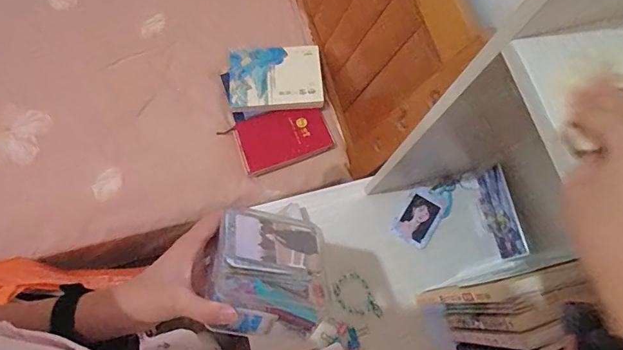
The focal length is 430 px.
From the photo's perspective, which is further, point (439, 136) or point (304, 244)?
point (439, 136)

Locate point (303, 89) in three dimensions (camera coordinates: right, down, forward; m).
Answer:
(-0.022, -0.215, 1.071)

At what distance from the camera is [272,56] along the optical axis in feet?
3.647

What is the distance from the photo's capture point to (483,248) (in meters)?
0.810

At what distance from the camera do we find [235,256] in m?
0.387

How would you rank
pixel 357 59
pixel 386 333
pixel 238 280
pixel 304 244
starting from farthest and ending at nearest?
1. pixel 357 59
2. pixel 386 333
3. pixel 304 244
4. pixel 238 280

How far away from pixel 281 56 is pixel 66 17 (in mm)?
795

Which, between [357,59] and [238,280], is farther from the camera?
[357,59]

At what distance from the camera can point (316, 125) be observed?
1.084 metres

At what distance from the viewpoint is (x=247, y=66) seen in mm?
1105

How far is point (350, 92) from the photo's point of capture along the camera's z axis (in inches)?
42.11

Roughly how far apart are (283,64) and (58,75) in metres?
0.908

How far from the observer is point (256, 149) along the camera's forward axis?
1.100 meters

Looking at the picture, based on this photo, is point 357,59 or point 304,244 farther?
point 357,59

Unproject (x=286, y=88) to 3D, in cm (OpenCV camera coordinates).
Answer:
(-6.4, -21.8, 107.3)

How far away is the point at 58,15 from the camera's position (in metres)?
1.342

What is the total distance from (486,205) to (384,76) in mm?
345

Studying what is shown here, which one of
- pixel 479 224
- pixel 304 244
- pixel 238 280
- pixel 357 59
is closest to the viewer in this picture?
pixel 238 280

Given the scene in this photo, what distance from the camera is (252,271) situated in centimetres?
38.8

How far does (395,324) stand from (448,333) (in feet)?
0.284

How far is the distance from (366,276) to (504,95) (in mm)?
368

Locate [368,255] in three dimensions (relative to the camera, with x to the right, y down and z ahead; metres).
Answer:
(0.099, 0.140, 0.765)

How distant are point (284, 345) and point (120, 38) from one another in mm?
1222
